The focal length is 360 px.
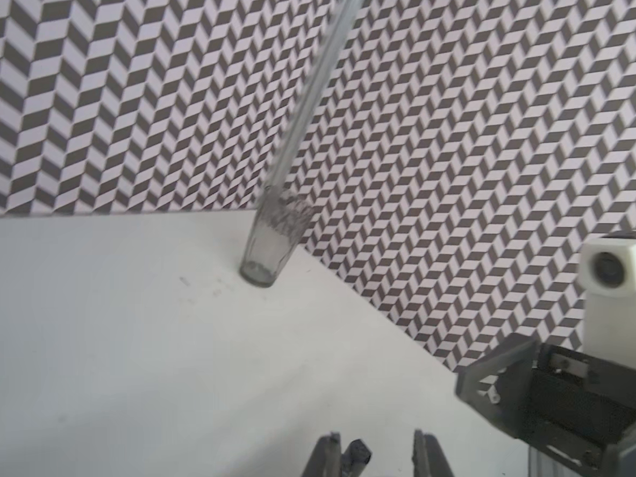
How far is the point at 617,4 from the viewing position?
506 mm

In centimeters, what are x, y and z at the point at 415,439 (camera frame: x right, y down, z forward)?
(2.4, 4.6, 8.6)

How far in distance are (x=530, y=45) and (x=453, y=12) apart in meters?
0.150

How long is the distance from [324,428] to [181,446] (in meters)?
0.158

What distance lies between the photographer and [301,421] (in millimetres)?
423

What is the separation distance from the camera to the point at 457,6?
0.630 meters

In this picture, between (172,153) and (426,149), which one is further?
(426,149)

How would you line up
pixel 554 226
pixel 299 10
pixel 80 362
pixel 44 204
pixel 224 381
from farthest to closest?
pixel 299 10 → pixel 554 226 → pixel 44 204 → pixel 224 381 → pixel 80 362

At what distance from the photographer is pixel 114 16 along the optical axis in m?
0.465

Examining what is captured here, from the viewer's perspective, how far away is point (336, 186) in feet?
2.619

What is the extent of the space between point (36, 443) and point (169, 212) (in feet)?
1.406

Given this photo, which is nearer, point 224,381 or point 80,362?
point 80,362

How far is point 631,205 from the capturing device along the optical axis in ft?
1.719

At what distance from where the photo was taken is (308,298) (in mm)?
655

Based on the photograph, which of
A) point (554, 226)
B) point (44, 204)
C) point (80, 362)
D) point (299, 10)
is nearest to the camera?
point (80, 362)

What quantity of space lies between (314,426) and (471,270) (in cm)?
41.4

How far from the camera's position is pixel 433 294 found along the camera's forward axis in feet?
2.328

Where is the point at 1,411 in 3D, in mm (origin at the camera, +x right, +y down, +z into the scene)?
(-244, 127, 317)

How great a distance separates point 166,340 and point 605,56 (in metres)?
0.741

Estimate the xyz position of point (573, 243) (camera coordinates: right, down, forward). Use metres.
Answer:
(0.446, 0.008, 0.574)

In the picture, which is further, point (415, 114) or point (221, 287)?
point (415, 114)

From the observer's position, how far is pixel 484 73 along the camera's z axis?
2.035ft

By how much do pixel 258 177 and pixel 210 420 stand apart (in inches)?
21.11
